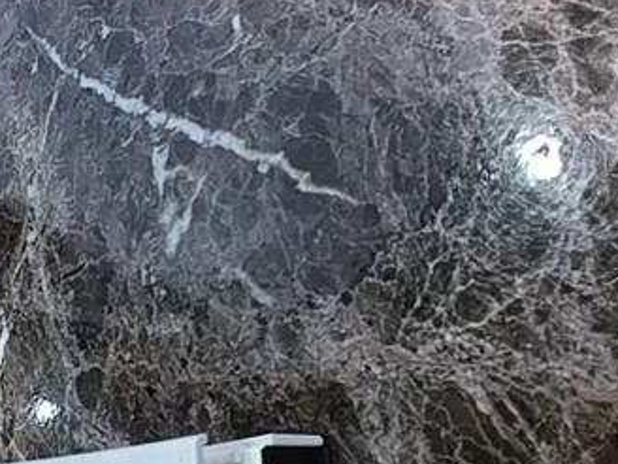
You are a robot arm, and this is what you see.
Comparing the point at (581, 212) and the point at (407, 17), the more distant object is the point at (407, 17).
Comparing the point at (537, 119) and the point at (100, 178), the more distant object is the point at (100, 178).
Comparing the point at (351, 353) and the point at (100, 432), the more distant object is the point at (100, 432).
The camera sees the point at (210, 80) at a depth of 21cm.
